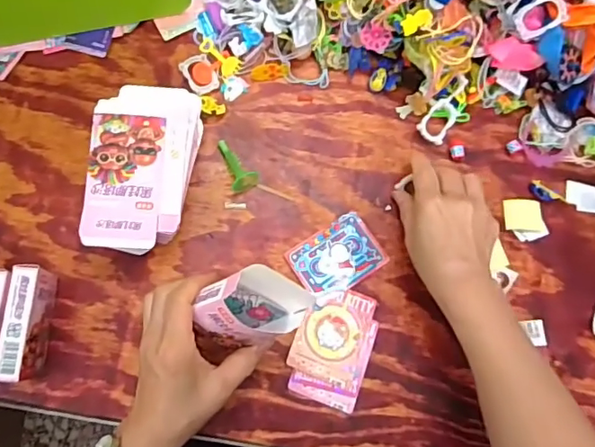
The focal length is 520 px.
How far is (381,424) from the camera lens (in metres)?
0.492

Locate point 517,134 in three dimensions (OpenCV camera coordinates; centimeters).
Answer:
(23.0, -9.5, 57.5)

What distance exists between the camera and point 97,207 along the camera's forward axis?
0.442 metres

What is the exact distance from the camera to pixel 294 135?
1.782ft

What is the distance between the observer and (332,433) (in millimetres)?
484

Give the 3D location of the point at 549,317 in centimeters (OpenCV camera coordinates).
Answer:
(24.0, 8.9, 53.5)

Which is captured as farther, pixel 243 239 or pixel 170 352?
pixel 243 239

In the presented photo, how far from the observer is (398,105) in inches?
22.45

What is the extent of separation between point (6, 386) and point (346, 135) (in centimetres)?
40.7

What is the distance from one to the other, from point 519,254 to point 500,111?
0.153 metres

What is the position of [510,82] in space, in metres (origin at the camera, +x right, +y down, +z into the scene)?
(0.220, -0.148, 0.563)

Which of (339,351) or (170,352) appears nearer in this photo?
(170,352)

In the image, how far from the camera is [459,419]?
0.501 meters

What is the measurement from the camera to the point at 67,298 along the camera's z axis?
47.7cm

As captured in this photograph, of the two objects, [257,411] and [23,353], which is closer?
[23,353]

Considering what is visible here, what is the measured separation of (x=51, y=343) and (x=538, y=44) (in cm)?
55.7

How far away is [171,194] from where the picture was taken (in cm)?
45.4

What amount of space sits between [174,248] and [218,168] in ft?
0.307

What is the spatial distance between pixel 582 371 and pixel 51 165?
0.551 m

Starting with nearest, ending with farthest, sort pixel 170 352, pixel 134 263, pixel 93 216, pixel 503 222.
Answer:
pixel 170 352
pixel 93 216
pixel 134 263
pixel 503 222

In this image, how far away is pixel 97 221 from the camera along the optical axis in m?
0.439

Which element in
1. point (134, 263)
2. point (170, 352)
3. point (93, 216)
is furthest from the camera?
point (134, 263)

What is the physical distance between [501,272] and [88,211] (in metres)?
0.396
